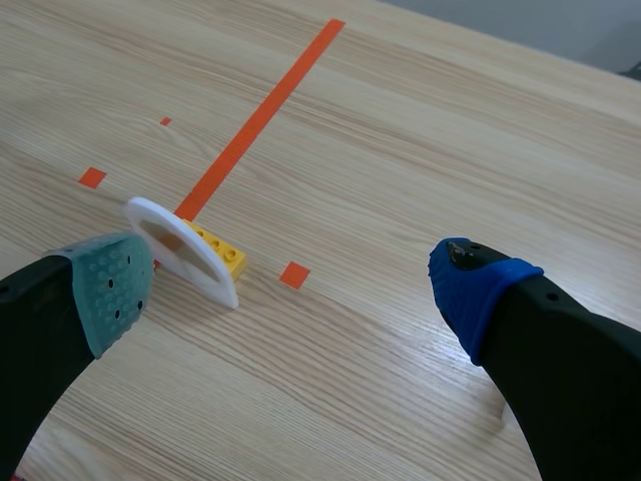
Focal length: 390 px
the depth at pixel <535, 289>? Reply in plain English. I'd estimate 8.4 cm.
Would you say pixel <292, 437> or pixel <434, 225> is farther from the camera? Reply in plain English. Pixel <434, 225>.
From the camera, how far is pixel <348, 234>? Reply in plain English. About 34.6 cm from the camera.
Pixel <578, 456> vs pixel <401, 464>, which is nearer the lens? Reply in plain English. Should be pixel <578, 456>.
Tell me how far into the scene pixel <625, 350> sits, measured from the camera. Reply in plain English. The camera is 6.1 cm from pixel <625, 350>.
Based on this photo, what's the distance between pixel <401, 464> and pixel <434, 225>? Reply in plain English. Roughly 19.3 cm in a straight line.
